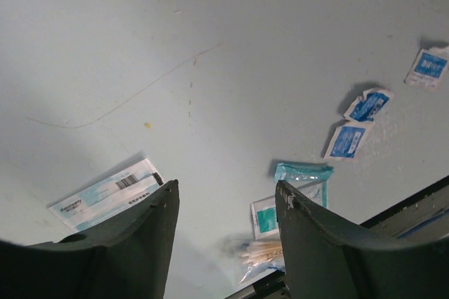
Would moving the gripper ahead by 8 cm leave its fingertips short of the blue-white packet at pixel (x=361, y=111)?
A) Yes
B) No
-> A
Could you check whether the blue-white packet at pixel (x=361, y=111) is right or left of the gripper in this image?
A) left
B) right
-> B
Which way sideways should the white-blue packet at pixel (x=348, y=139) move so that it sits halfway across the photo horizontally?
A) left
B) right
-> A
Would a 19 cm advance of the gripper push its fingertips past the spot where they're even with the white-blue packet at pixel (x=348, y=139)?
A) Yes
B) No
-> A
